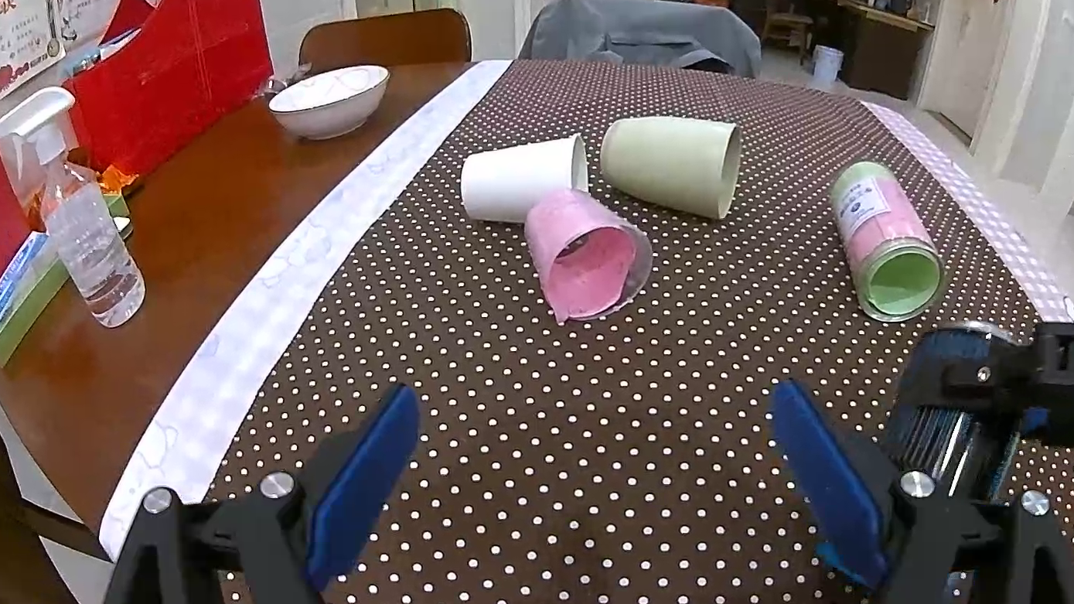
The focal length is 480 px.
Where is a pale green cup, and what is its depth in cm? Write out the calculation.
Pixel: (682, 165)
Opposite edges: (659, 204), (681, 117)
Span in the image = sqrt((681 - 659)^2 + (204 - 117)^2) = 90 px
Physical span: about 7.1 cm
Depth = focal length * physical span / span in the image = 480 * 7.1 / 90 = 37.9 cm
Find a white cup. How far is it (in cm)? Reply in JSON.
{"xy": [502, 182], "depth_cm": 33.7}
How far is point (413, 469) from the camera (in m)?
0.207
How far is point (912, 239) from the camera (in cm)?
26.6
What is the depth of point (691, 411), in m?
0.242
